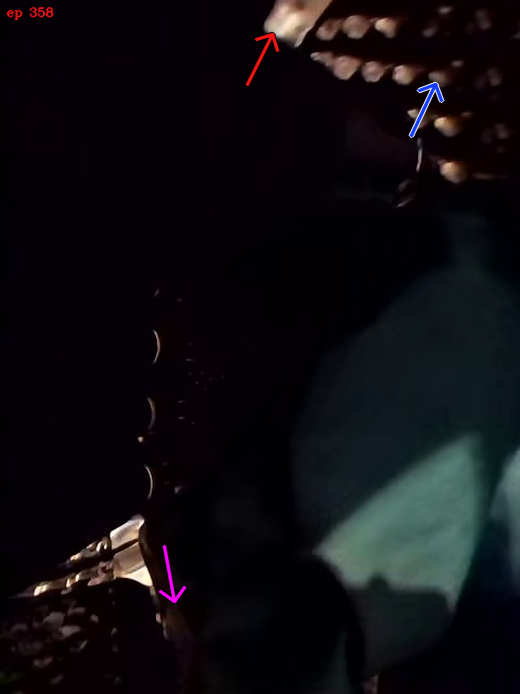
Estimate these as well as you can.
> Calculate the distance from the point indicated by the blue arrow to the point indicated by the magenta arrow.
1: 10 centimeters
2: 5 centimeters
1: 10 centimeters
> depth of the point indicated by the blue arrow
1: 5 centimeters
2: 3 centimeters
1: 5 centimeters
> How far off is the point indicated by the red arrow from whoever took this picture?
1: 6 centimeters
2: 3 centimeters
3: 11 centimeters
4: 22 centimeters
1: 6 centimeters
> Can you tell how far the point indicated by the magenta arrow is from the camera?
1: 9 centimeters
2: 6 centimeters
2: 6 centimeters
